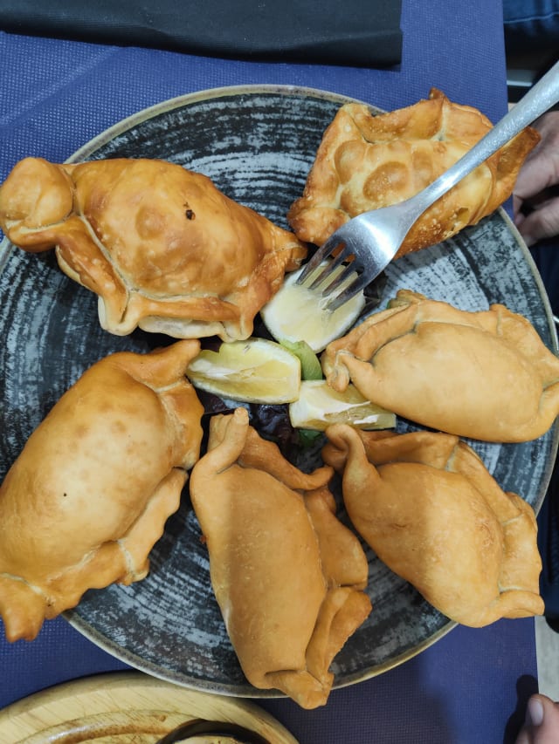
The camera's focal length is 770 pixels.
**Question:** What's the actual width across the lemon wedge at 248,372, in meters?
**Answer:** It's about 0.029 m across.

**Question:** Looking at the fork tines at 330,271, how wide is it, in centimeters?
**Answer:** Approximately 2.7 cm.

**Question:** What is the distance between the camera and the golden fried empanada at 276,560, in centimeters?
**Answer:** Maybe 31.5 cm.

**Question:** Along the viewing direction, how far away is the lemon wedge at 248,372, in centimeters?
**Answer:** The depth is 34.7 cm.

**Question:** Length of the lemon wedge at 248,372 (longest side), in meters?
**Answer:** I make the lemon wedge at 248,372 about 0.051 m.

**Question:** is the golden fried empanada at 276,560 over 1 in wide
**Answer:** Yes.

